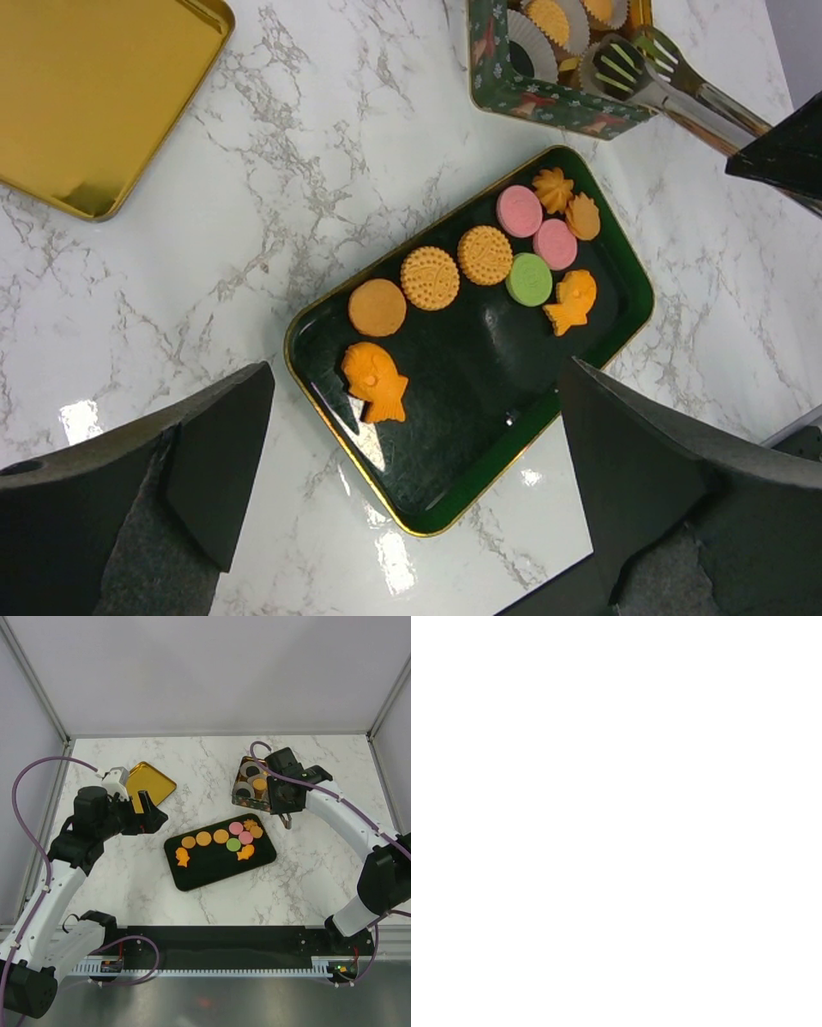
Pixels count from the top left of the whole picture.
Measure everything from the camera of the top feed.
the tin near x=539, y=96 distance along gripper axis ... 31.5 cm
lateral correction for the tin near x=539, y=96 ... right
